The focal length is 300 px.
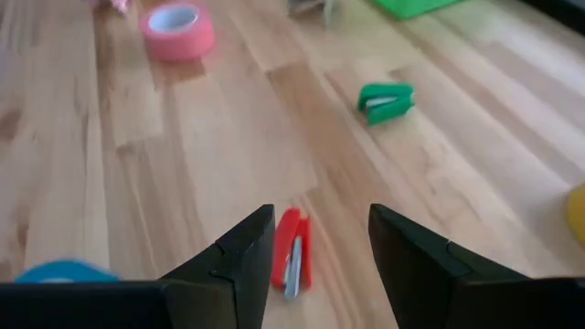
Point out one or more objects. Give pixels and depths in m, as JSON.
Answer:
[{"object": "green stapler", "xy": [386, 100], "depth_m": 0.206}, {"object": "small red stapler", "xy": [292, 251], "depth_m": 0.158}]

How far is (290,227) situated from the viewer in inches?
6.47

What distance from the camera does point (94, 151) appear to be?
0.682ft

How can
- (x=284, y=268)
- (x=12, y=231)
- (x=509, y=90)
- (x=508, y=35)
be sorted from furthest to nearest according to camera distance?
(x=508, y=35)
(x=509, y=90)
(x=12, y=231)
(x=284, y=268)

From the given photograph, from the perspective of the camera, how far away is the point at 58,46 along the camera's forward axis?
0.924 feet

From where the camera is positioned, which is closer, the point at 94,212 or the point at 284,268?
the point at 284,268

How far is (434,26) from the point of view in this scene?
281mm

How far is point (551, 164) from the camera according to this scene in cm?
19.2

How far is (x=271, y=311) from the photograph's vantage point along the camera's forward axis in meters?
0.148

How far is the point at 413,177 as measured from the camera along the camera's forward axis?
0.620 ft

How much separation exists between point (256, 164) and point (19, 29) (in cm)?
30.8

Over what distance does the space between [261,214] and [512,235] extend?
0.501 ft

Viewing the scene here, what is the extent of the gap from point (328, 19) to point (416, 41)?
0.282 ft

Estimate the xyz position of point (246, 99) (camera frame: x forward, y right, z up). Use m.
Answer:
(0.232, -0.040, 0.052)

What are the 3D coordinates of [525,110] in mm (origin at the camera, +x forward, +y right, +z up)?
(218, 169, 41)

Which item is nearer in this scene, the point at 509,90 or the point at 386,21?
the point at 509,90

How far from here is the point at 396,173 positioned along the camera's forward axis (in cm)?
19.1
